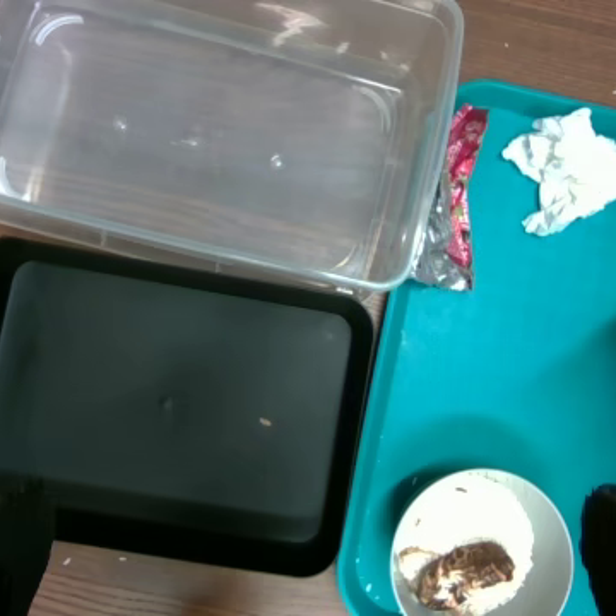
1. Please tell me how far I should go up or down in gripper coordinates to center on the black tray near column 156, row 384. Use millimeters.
Down by 150 millimeters
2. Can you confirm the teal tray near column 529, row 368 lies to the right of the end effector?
Yep
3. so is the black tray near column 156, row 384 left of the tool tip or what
Yep
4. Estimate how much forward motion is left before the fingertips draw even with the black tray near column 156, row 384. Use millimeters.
261 millimeters
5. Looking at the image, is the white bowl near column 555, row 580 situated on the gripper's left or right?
Right
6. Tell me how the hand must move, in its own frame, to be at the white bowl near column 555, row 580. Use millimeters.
Right by 159 millimeters; down by 256 millimeters; forward by 183 millimeters
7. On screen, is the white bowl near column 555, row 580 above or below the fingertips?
Below
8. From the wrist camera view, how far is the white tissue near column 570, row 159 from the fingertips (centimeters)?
38.5 centimeters
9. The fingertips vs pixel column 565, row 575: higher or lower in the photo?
Higher
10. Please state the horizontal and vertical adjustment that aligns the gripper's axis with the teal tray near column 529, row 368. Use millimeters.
Right by 157 millimeters; down by 151 millimeters
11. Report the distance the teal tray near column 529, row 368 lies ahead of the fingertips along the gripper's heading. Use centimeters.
28.4 centimeters
